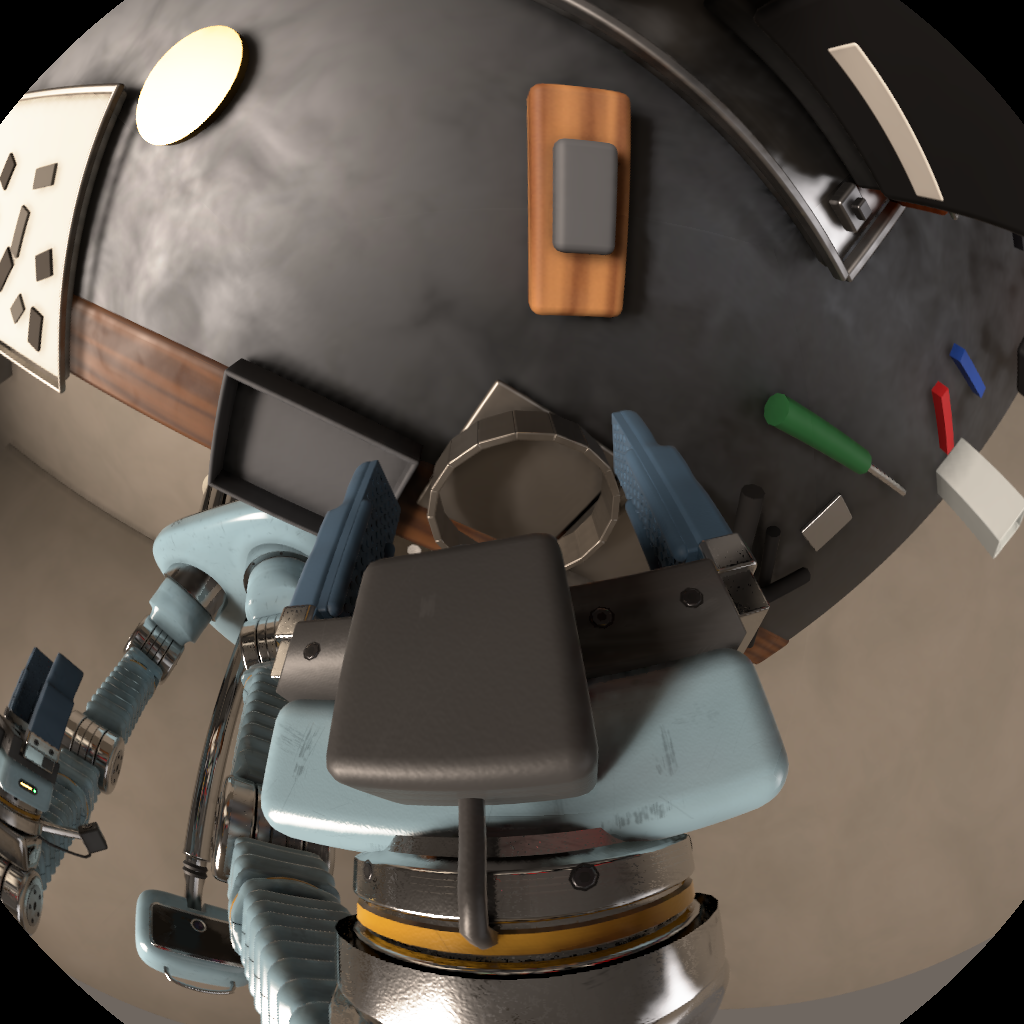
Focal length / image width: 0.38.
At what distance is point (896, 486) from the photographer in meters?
0.282

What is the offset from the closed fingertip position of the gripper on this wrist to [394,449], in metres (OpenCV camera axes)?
(-0.066, -0.018, 0.069)

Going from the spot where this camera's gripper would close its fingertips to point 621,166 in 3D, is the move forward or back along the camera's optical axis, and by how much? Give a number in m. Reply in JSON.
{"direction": "back", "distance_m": 0.029}

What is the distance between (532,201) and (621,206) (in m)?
0.044

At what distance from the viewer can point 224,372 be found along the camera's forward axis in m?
0.177

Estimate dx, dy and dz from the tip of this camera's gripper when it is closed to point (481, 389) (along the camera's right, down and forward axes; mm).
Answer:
(-13, -55, 71)

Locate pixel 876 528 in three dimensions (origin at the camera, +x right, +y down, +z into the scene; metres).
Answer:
(0.482, 0.022, 0.351)

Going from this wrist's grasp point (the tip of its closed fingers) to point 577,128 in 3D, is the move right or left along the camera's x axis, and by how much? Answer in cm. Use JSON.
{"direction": "right", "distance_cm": 3.6}

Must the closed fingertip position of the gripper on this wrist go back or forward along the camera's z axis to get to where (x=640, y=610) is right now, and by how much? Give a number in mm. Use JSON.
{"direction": "back", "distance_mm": 90}

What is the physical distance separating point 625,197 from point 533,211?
4.7cm

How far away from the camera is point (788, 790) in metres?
0.837

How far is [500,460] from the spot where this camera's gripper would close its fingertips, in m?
0.098

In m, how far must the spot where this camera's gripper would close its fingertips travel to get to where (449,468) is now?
0.062

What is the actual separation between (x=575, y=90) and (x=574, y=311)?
12.2 cm

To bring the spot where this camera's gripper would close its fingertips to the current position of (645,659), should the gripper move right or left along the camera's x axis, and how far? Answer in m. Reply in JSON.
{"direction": "right", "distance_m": 0.028}

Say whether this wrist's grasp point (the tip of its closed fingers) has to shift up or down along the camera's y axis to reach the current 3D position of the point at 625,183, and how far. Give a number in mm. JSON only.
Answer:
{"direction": "up", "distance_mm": 139}

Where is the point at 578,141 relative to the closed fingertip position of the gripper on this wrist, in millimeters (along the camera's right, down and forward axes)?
(35, -145, -42)

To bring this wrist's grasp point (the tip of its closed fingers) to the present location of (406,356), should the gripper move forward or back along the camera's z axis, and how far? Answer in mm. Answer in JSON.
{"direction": "forward", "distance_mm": 53}

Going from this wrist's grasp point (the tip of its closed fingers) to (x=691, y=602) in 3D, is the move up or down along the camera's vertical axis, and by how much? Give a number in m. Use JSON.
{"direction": "down", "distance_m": 0.037}

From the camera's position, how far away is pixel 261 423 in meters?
0.221
